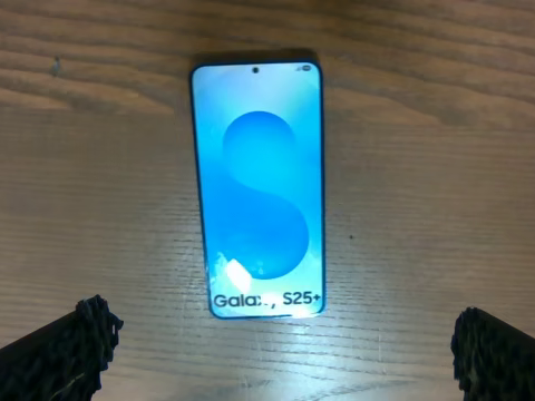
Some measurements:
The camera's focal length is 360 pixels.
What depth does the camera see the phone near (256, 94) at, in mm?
204
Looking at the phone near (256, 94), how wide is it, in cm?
7.4
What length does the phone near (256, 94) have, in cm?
16.2
